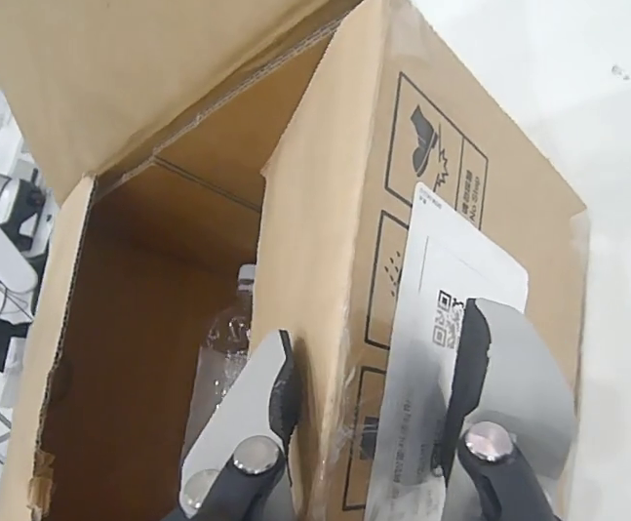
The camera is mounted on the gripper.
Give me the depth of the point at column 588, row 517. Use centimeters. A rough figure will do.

Approximately 17cm.

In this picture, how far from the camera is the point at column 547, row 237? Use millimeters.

Looks like 180mm.

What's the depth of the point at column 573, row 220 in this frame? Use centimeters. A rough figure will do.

Looks like 20cm.

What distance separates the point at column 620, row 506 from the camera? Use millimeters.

Maybe 165mm.

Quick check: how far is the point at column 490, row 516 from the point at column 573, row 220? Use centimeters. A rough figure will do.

Around 17cm.

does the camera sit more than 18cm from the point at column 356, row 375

No

